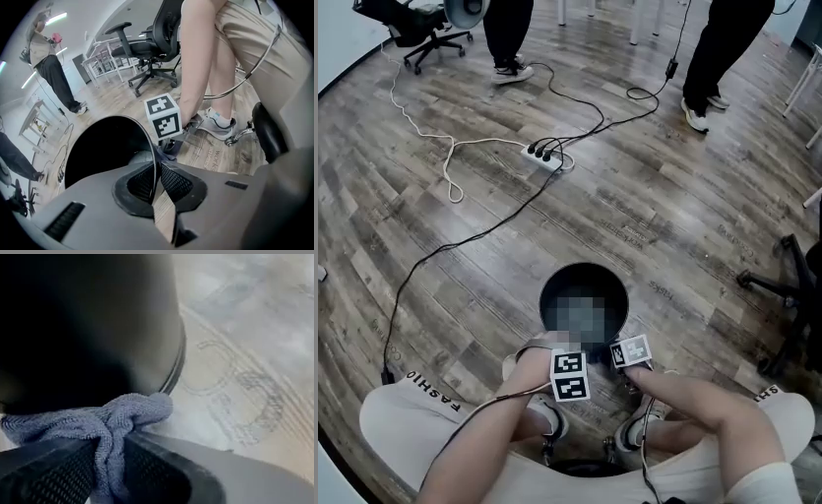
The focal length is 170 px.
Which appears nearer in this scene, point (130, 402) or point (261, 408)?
point (130, 402)

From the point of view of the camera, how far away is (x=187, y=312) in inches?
8.20

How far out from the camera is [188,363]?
0.183 m

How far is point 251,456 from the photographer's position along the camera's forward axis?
0.475ft

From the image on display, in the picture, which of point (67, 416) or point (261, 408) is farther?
point (261, 408)

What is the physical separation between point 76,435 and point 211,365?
138 millimetres

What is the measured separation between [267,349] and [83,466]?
0.191 m

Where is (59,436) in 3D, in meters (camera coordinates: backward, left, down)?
(-0.095, 0.057, 0.037)

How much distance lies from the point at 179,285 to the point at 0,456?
0.259 metres

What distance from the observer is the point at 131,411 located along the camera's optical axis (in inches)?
4.25

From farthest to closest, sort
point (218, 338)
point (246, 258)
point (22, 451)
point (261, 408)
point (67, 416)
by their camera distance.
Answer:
1. point (246, 258)
2. point (218, 338)
3. point (261, 408)
4. point (67, 416)
5. point (22, 451)

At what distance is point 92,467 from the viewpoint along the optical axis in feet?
0.332

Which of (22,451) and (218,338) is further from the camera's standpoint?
(218,338)

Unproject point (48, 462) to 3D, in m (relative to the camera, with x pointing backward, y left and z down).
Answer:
(-0.062, 0.042, 0.037)

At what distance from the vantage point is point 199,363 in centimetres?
18.2

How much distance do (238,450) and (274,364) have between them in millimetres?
87

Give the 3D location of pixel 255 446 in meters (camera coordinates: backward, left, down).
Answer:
(-0.147, -0.084, 0.058)

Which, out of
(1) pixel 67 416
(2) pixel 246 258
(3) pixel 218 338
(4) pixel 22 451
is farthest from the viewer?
(2) pixel 246 258

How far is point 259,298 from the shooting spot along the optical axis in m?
0.198

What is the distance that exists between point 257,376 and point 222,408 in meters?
0.047

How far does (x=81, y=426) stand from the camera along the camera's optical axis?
0.099 m

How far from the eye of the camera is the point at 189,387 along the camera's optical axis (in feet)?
0.571

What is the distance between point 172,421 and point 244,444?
65 mm
